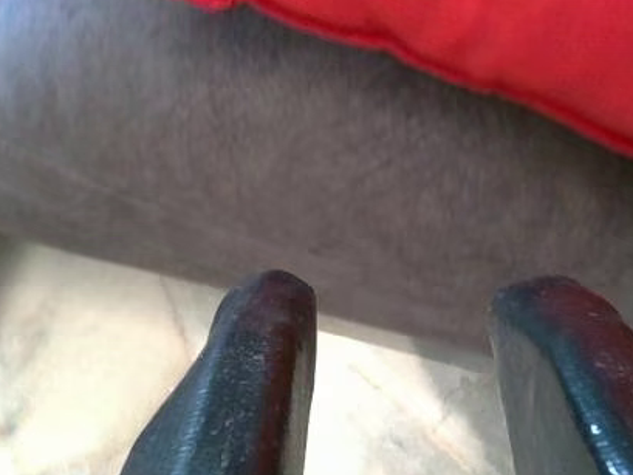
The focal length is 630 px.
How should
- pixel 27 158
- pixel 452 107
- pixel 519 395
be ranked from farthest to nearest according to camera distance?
pixel 27 158
pixel 452 107
pixel 519 395

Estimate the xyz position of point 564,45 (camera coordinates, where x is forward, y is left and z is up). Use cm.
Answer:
(15.5, -6.2, 4.8)

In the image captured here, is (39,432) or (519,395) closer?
(519,395)

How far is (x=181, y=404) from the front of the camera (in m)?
0.065

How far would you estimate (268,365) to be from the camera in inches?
2.68

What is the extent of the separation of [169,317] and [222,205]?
19.24 inches

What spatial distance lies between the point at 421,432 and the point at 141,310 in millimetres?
359

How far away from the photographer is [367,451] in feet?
2.092

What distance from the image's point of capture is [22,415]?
2.528ft

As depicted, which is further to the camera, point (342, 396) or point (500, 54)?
point (342, 396)

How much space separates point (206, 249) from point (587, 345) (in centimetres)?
26.2

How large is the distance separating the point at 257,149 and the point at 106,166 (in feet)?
0.272

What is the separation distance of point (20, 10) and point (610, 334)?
30.6 centimetres

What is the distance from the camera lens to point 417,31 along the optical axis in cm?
17.9

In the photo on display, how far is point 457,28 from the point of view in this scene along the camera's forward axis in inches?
6.70

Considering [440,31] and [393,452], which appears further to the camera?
[393,452]

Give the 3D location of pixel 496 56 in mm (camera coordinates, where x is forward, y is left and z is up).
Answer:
(170, -49, 49)

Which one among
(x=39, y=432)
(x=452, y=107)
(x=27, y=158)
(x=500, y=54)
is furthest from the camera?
(x=39, y=432)

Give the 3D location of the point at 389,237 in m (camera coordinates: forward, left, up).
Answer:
(0.261, -0.030, 0.000)

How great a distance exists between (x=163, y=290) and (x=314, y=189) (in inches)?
20.96

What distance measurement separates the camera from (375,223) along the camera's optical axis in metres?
0.259

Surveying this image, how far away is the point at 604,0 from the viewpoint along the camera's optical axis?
0.144m

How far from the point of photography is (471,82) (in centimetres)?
19.0
